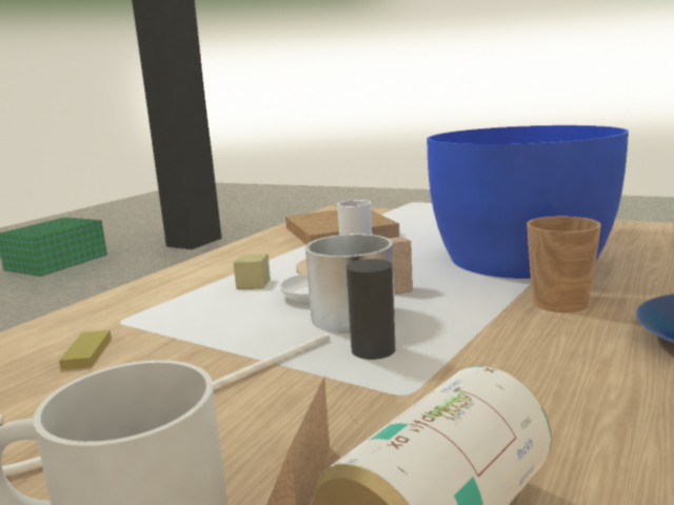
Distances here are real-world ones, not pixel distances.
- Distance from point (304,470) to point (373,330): 18.4 centimetres
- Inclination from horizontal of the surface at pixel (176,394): 90 deg
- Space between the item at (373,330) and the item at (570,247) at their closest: 15.5 centimetres
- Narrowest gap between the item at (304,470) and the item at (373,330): 12.7 centimetres
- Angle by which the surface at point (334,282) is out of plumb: 0 deg
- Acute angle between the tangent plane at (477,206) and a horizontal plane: 83 deg
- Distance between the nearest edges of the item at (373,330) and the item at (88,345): 22.2 centimetres
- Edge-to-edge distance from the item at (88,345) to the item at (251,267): 16.1 centimetres
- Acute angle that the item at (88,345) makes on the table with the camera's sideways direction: 86 deg
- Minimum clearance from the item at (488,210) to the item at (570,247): 2.0 centimetres
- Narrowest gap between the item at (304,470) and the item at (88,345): 22.9 centimetres
